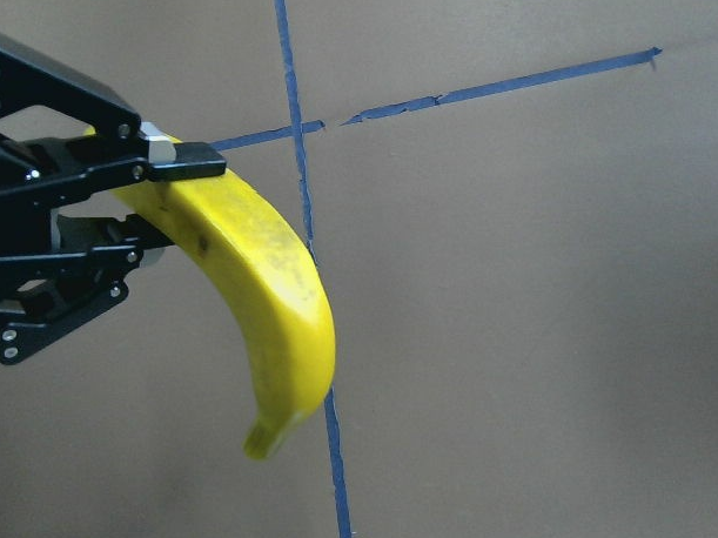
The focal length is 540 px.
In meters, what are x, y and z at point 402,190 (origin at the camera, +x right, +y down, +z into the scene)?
(0.037, -0.067, 0.466)

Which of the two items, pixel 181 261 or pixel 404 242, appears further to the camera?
pixel 181 261

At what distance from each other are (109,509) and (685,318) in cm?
49.2

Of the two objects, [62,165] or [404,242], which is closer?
[62,165]

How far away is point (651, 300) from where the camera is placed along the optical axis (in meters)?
0.419

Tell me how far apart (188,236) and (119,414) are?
348mm

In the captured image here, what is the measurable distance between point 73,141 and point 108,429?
0.367 meters

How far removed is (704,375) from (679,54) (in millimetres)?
259

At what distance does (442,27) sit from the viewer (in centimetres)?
48.5

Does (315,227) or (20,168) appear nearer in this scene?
(20,168)

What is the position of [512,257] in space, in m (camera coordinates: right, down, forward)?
(0.125, -0.009, 0.441)

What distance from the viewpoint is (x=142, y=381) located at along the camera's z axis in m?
0.475

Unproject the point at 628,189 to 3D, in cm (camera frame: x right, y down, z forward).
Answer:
(21.5, -6.3, 43.6)

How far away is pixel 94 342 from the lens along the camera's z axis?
48.9 centimetres

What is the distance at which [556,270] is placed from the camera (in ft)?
1.425

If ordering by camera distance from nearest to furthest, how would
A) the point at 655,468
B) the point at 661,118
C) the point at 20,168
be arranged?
the point at 20,168
the point at 655,468
the point at 661,118

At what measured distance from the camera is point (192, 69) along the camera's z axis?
51.9 cm

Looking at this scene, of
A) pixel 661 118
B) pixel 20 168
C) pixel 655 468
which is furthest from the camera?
pixel 661 118

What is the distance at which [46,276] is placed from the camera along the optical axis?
0.180 meters

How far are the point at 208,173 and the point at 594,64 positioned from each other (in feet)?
1.258

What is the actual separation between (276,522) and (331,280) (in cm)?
20.1

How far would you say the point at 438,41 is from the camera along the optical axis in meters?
0.483

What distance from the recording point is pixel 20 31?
1.840 feet
